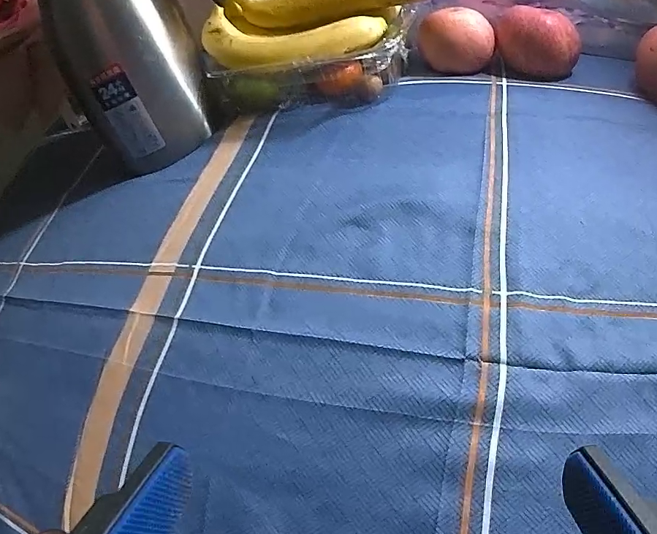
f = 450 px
**Question:** In this image, which is closer: the spot at pixel (x=166, y=431) or the spot at pixel (x=272, y=221)?
**Answer:** spot at pixel (x=166, y=431)

**Question:** What is the Euclidean distance between the spot at pixel (x=272, y=221) and the spot at pixel (x=39, y=494) (cm)? Digits only.
**Answer:** 25.2

**Question:** distance from camera to the spot at pixel (x=389, y=467) (cm)? Digits only.
**Answer:** 19.4

**Question:** How far is the spot at pixel (x=233, y=357) from where the picture was taken (cm)? Digits only.
**Answer:** 25.3

**Question:** The spot at pixel (x=139, y=74) is how far from the camera (cm)? Digits only.
**Answer:** 33.5

**Question:** From the camera, how far is the spot at pixel (x=39, y=494) (cm)? Digits only.
**Answer:** 22.5

**Question:** please estimate depth for the spot at pixel (x=321, y=312)
[cm] Digits only.
**Answer:** 25.6

